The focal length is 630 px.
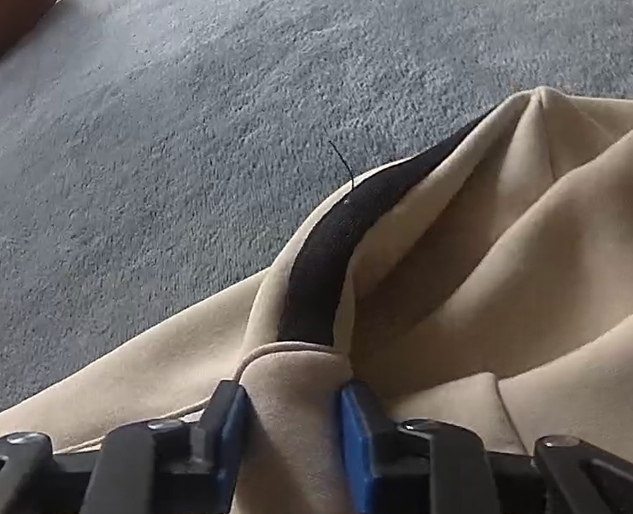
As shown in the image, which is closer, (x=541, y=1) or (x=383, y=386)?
(x=383, y=386)

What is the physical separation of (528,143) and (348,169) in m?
0.082

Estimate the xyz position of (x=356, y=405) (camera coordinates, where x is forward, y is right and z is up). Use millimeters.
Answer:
(110, 7, -26)

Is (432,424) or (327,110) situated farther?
(327,110)

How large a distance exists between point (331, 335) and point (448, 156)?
7.2 centimetres

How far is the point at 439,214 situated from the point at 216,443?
105 mm

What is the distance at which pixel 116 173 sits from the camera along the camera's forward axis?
316 mm

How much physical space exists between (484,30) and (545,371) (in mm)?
186

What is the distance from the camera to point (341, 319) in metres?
0.143

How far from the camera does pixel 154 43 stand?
0.401 m

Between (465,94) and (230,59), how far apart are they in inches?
5.75

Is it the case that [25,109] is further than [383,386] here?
Yes

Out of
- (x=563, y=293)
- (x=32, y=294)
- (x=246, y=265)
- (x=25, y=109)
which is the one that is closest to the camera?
(x=563, y=293)

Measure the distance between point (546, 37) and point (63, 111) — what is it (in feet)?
0.986

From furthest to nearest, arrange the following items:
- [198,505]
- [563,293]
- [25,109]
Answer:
[25,109] > [563,293] > [198,505]

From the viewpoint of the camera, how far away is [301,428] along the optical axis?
0.120 metres

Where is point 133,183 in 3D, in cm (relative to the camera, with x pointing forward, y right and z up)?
(30.4, -8.9, 3.6)

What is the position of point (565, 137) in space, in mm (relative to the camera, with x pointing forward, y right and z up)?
(187, 78, 37)

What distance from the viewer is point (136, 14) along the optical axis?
45.2 centimetres

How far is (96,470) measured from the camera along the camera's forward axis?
0.250ft

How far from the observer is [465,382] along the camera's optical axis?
149mm

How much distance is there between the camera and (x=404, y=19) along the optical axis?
303 millimetres

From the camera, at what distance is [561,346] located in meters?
0.155
